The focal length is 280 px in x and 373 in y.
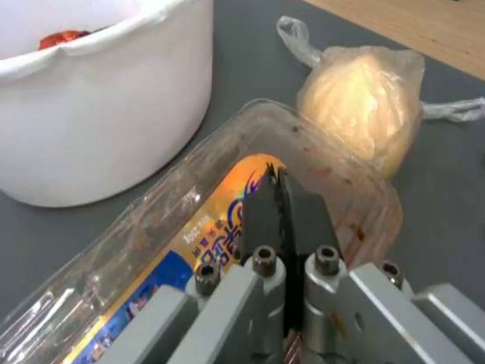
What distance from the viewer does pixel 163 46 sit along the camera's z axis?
16.8 cm

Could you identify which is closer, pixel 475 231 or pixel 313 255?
pixel 313 255

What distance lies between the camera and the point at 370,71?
17.7cm

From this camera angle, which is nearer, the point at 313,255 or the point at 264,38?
the point at 313,255

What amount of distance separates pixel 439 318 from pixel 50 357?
14.9 centimetres

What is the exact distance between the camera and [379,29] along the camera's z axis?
1.047 ft

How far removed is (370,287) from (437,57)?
0.955ft

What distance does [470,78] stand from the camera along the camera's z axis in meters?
0.25

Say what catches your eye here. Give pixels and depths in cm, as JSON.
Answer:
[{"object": "tray", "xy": [166, 250], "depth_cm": 14.8}]

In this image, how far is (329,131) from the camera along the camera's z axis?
18.0 centimetres

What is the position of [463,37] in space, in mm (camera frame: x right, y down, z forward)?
(240, -118, 297)

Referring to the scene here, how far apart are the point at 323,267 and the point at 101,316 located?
103 mm

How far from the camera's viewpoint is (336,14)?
34.8 cm

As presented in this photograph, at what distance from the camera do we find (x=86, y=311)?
0.13 meters

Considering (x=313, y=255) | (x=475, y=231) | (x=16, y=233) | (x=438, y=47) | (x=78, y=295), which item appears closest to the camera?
(x=313, y=255)

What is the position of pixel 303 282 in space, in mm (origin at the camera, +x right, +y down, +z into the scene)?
(21, 25, 94)

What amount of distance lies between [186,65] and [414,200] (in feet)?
0.56

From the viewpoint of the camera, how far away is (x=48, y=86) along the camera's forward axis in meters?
0.14
